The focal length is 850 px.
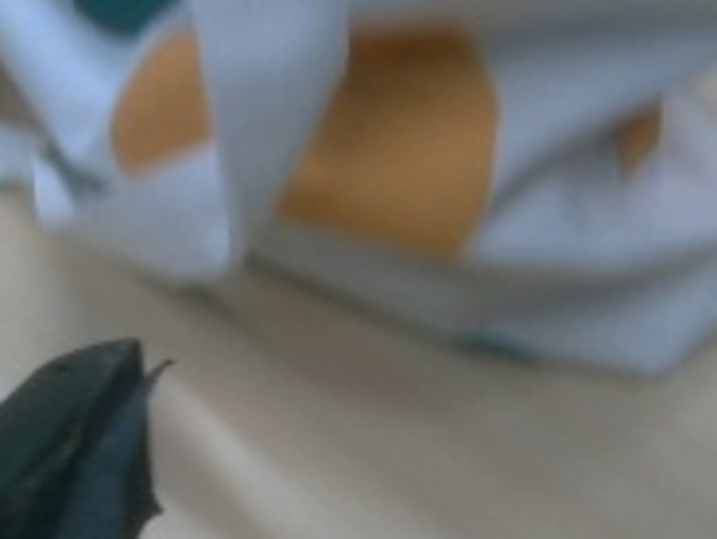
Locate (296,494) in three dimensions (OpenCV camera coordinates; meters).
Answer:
(-0.015, 0.056, 0.205)

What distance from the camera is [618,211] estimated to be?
0.642 ft

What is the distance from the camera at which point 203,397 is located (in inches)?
8.94

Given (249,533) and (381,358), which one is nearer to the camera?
(249,533)

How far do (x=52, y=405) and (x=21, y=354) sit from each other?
175 mm

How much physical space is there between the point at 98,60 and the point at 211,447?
107 mm

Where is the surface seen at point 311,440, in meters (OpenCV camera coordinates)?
(-0.012, 0.044, 0.217)

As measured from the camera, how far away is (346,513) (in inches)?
7.92

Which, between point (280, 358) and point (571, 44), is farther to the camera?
point (280, 358)

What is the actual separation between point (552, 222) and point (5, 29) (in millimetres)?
162

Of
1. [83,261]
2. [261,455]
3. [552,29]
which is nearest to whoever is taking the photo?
[552,29]

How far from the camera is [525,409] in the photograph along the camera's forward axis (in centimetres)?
22.1

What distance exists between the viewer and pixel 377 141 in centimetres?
18.7

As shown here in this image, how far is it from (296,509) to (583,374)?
0.281 ft

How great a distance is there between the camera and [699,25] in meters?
0.180

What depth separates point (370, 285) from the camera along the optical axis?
230 millimetres

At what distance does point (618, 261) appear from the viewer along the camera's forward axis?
0.196 metres

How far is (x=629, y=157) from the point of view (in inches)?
7.88

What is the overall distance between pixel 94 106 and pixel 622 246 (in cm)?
13.5

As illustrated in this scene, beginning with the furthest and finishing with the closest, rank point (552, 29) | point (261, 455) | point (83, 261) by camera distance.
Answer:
1. point (83, 261)
2. point (261, 455)
3. point (552, 29)

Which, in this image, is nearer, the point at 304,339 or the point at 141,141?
the point at 141,141

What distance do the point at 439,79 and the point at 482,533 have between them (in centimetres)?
10.5

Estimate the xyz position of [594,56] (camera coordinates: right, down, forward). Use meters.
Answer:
(0.050, -0.045, 0.181)
